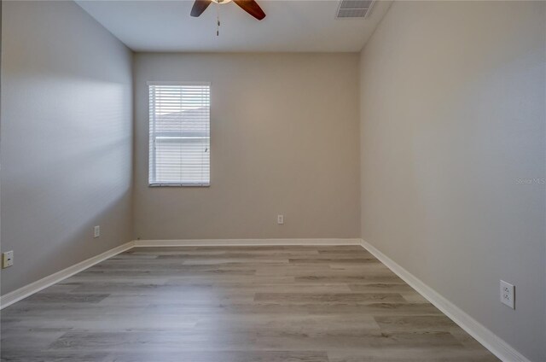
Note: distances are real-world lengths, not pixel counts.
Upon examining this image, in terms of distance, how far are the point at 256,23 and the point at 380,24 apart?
1.38 meters

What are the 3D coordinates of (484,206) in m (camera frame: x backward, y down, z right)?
(-1.38, 0.14, 1.18)

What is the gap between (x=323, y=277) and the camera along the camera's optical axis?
2275 mm

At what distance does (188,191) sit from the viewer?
135 inches

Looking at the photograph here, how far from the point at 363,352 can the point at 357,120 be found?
283cm

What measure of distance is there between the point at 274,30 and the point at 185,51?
4.35ft

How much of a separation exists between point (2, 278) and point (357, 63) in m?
4.21

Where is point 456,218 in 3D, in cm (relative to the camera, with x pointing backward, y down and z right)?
(-159, 24, 119)

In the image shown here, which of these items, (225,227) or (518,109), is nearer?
(518,109)

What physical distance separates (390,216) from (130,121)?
3.45 metres

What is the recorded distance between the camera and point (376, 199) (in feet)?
9.53

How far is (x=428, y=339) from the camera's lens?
141 centimetres

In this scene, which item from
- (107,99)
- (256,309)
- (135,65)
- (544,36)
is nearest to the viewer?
(544,36)

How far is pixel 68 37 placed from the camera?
7.75ft

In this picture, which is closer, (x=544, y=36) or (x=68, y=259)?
(x=544, y=36)

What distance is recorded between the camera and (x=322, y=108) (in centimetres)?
342

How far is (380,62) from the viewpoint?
274 centimetres

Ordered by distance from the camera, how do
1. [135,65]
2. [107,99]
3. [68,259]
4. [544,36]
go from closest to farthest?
[544,36] → [68,259] → [107,99] → [135,65]

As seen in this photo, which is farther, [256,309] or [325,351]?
[256,309]

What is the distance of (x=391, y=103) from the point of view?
2508 mm

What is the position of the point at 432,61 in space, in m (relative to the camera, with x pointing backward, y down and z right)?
(-1.84, -0.89, 1.19)

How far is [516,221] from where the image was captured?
3.89ft

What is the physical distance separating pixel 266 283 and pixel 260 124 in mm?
2104
